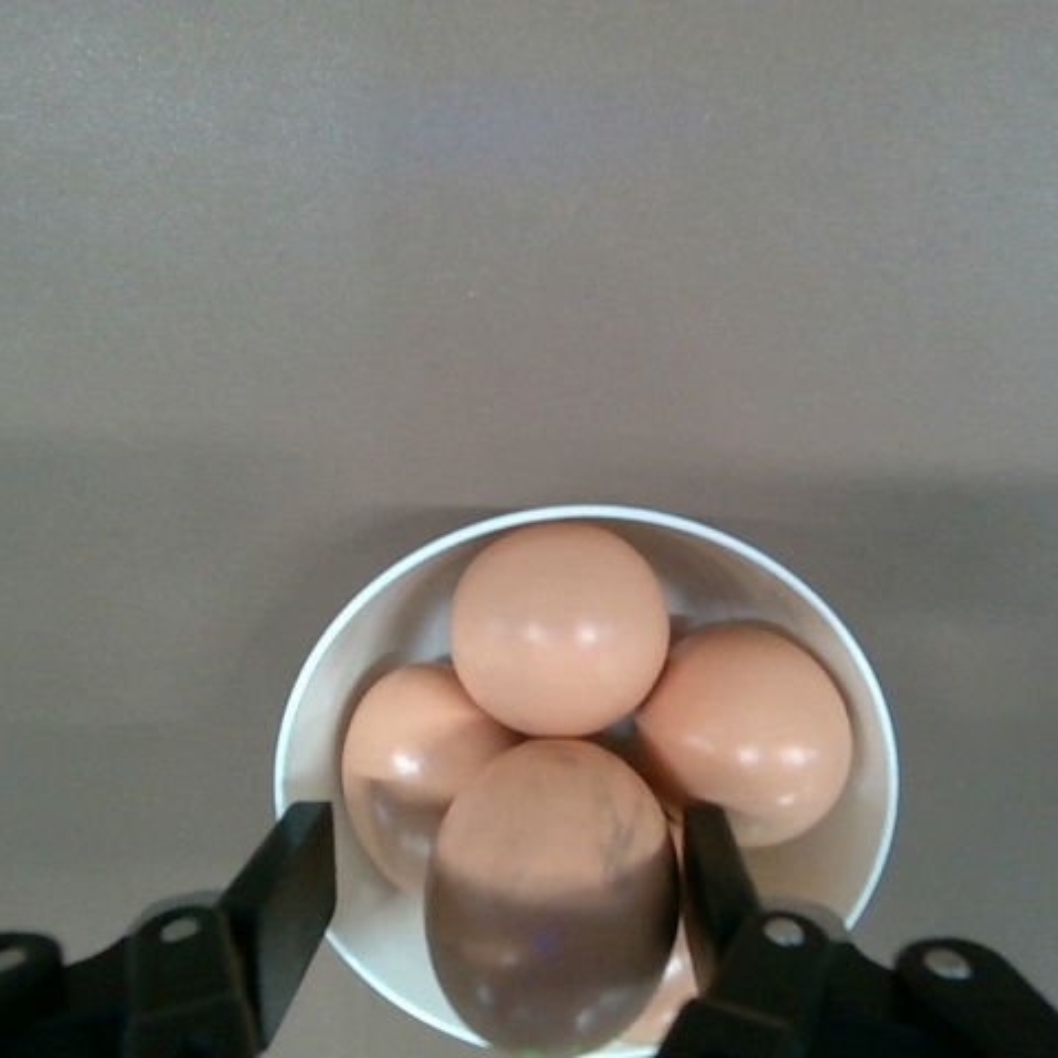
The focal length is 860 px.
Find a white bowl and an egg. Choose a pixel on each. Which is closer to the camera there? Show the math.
White bowl: pixel (719, 578), depth: about 17.9 cm
Egg: pixel (560, 627), depth: about 14.6 cm
Compare the depths: 14.6 < 17.9
Answer: egg
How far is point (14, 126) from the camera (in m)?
0.174
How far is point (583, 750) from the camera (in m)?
0.147
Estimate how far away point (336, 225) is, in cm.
17.9
